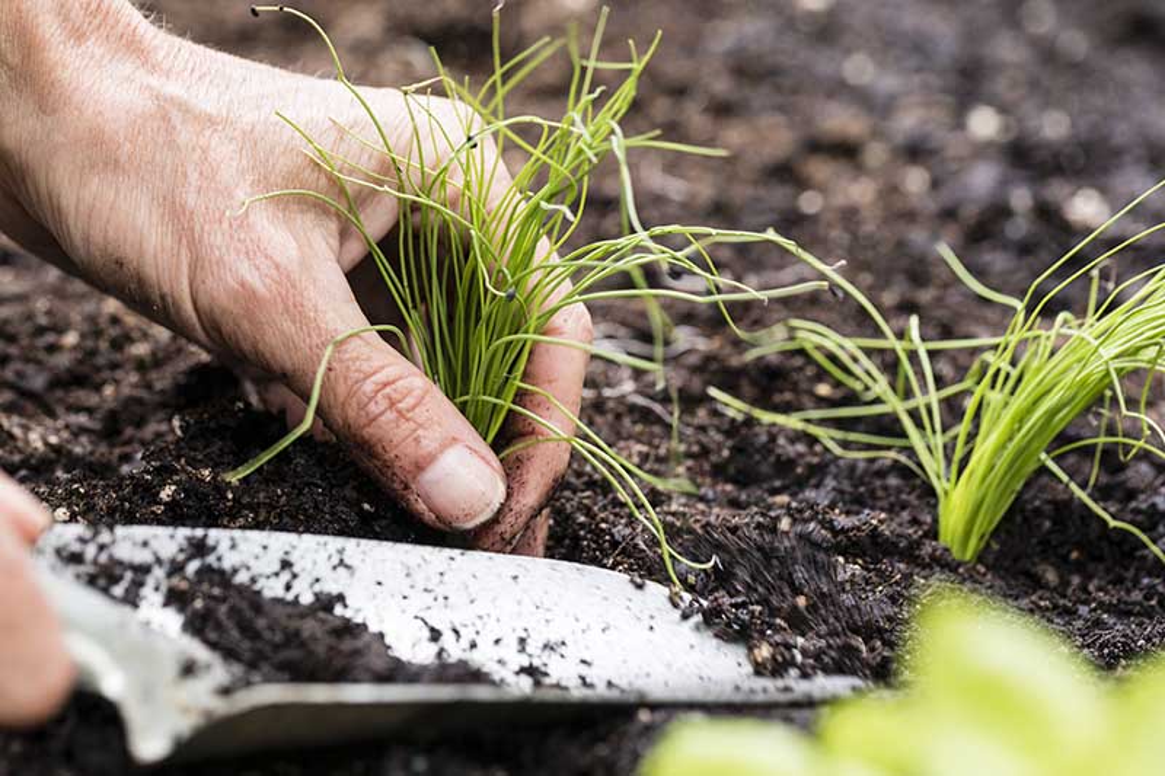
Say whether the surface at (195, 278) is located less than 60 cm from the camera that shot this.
Yes.

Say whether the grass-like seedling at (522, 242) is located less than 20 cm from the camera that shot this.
No.

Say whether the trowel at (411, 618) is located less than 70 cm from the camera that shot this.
Yes.

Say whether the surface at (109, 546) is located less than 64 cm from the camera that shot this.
Yes.

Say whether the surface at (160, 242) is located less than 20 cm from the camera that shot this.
No.

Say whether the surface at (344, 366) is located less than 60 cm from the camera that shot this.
Yes.

